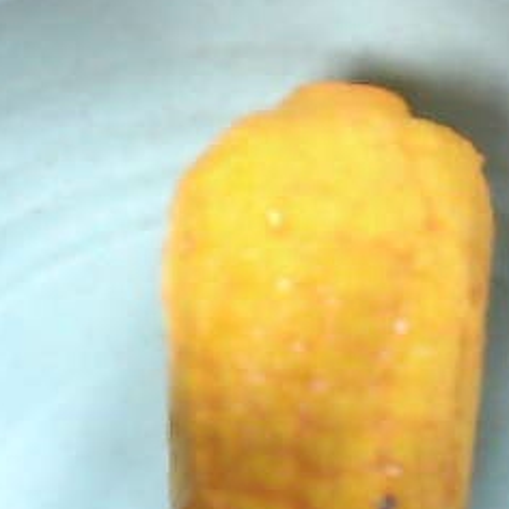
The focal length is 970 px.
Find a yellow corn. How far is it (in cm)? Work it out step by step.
Location: (331, 227)
Edge pixels: (173, 484), (466, 484)
Span in the image = 466 - 173 = 293 px
Real span ~ 3.1 cm
Depth = focal length * real span / span in the image = 970 * 3.1 / 293 = 10.3 cm
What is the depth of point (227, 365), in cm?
9.7
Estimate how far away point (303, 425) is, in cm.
9.4
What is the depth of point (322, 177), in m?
0.097
